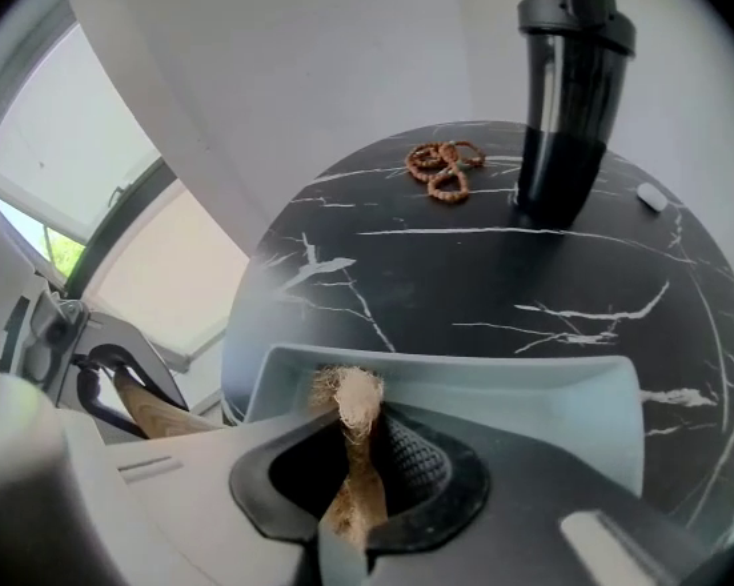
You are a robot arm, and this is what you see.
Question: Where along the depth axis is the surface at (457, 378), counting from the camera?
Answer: Around 9.5cm.

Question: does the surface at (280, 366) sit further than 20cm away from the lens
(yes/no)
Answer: No.

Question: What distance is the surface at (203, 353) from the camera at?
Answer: Around 101.9cm.

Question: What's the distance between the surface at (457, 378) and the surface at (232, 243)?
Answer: Around 68.3cm.

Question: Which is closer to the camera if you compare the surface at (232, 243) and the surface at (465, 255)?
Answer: The surface at (465, 255).

